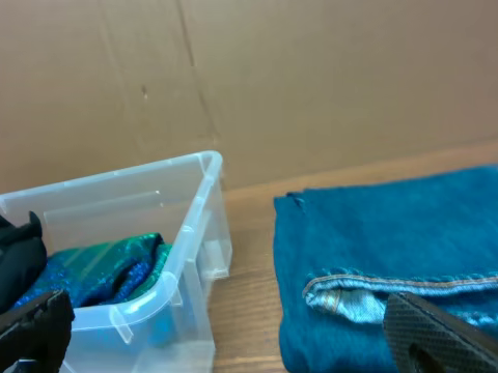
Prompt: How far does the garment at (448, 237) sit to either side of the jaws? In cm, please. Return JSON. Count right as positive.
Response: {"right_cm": 20.2}

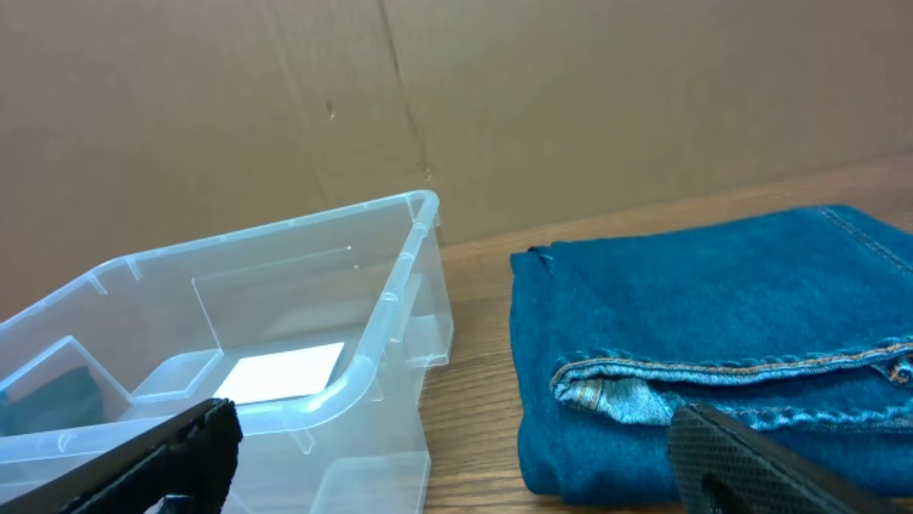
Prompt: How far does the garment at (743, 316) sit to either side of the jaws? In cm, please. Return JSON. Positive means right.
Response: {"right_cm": 18.9}

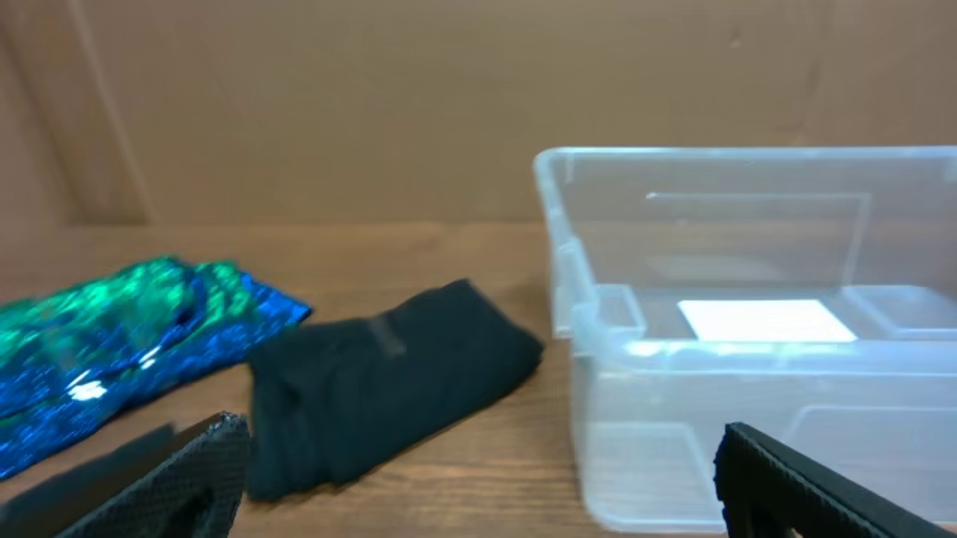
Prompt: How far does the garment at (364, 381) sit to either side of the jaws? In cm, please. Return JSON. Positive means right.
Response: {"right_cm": -7.6}

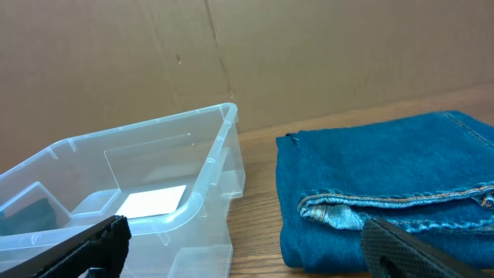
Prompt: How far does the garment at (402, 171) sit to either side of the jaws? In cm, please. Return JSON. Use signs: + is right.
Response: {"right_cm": 18.8}

